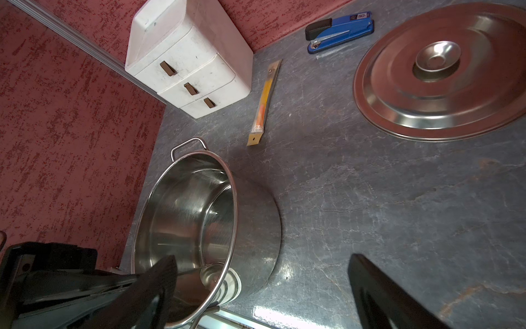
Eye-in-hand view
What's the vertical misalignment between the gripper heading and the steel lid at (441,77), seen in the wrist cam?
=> Up: 69 mm.
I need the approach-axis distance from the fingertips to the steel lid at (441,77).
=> 277 mm.
